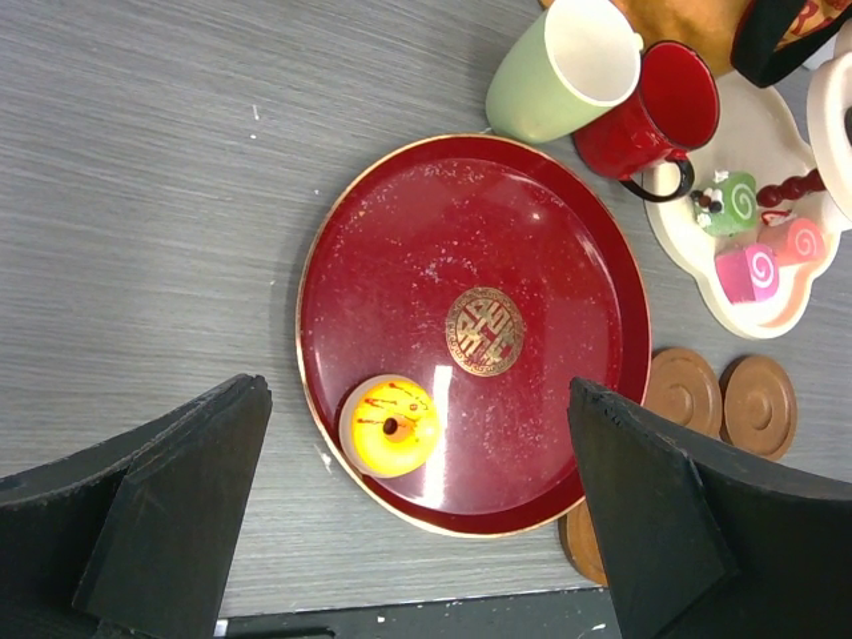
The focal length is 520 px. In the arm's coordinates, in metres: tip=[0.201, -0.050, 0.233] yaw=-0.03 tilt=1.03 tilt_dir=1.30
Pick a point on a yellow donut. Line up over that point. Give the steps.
Yellow donut: at (389, 425)
Where the gripper would land: (292, 382)
Error right in the picture ≈ 0.066 m
Error up in the picture ≈ -0.030 m
Picture right, in the arm's axes = (cos(yaw), sin(yaw)) = (cos(-0.03), sin(-0.03)) = (1.000, -0.030)
Picture up, in the arm's axes = (-sin(yaw), cos(yaw)) = (0.030, 1.000)
Move = error right × picture right + error up × picture up = 0.066 × (1.000, -0.030) + (-0.030) × (0.030, 1.000) = (0.065, -0.032) m
Goal = tip + move = (0.201, -0.050) + (0.065, -0.032) = (0.266, -0.082) m
Length of the move = √(0.065² + (-0.032)²) = 0.072 m
Lined up before the move (within 0.02 m)? 0.072 ≥ 0.02, so no
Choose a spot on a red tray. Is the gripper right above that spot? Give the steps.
Red tray: at (469, 272)
Where the gripper would land: (292, 382)
Error right in the picture ≈ 0.133 m
Error up in the picture ≈ 0.085 m
Picture right, in the arm's axes = (cos(yaw), sin(yaw)) = (cos(-0.03), sin(-0.03)) = (1.000, -0.030)
Picture up, in the arm's axes = (-sin(yaw), cos(yaw)) = (0.030, 1.000)
Move = error right × picture right + error up × picture up = 0.133 × (1.000, -0.030) + 0.085 × (0.030, 1.000) = (0.136, 0.081) m
Goal = tip + move = (0.201, -0.050) + (0.136, 0.081) = (0.337, 0.031) m
Length of the move = √(0.136² + 0.081²) = 0.158 m
Lined up (within 0.02 m)? 0.158 ≥ 0.02, so no
